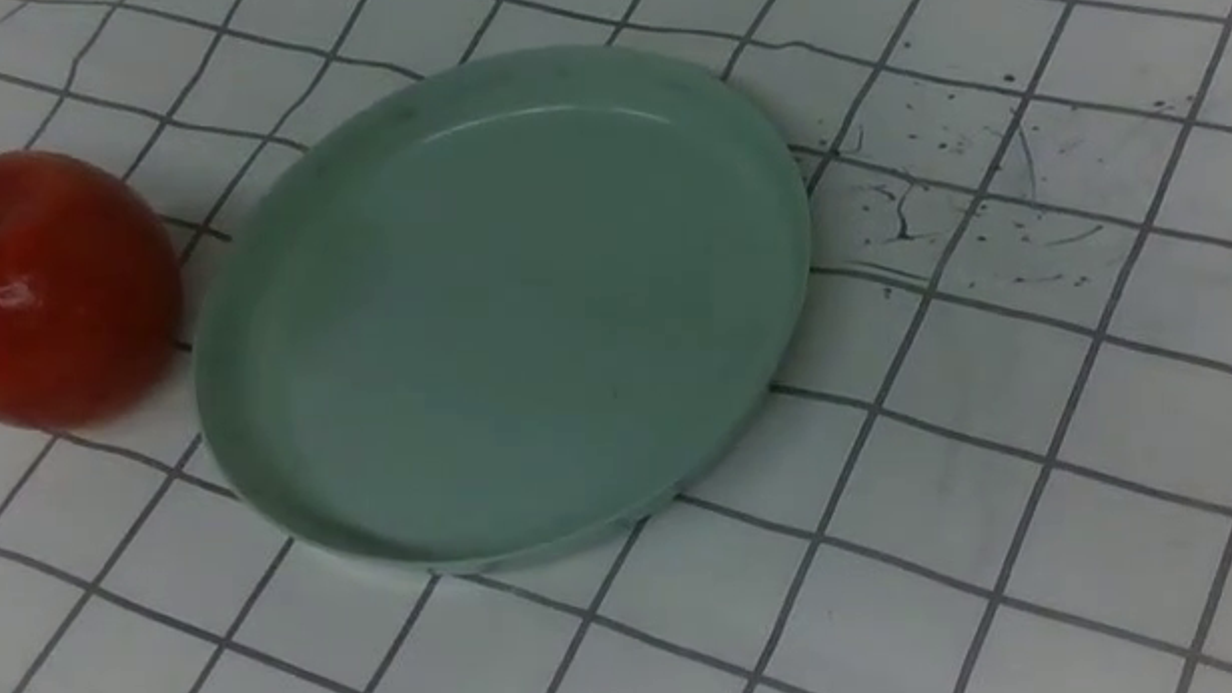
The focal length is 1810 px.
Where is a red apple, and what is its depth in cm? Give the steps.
Pixel: (33, 271)
Edge pixels: (4, 420), (67, 157)
Size in pixels = sqrt((67 - 4)^2 + (420 - 157)^2) = 270 px
Actual size: about 7.9 cm
Depth = focal length * actual size / size in pixels = 1810 * 7.9 / 270 = 53.0 cm
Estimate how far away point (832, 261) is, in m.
0.522
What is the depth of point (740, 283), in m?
0.522
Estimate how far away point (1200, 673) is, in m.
0.419
